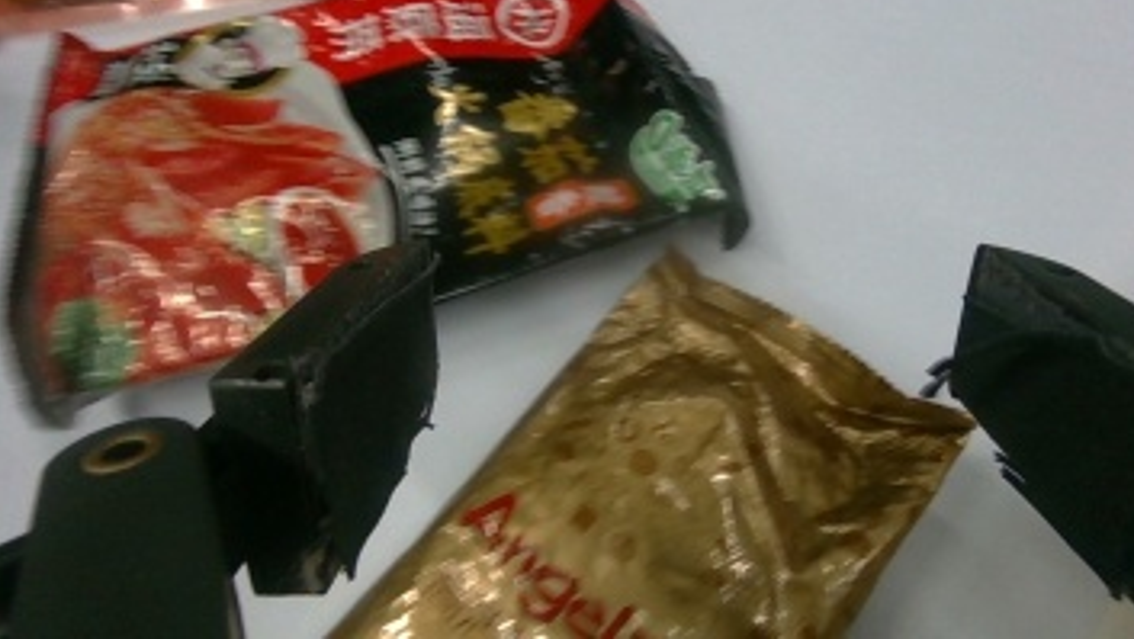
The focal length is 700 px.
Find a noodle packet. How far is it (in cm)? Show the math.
Location: (467, 110)
Endpoints: (20, 234), (687, 67)
Apparent size = √((687 − 20)² + (234 − 67)²) = 688 px
Physical size ≈ 20.7 cm
Depth = focal length × physical size ÷ apparent size = 700 × 20.7 ÷ 688 = 21.1 cm
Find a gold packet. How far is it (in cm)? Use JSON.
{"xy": [695, 502], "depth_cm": 15.0}
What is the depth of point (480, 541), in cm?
15.2
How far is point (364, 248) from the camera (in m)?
0.197
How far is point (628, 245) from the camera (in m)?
0.224
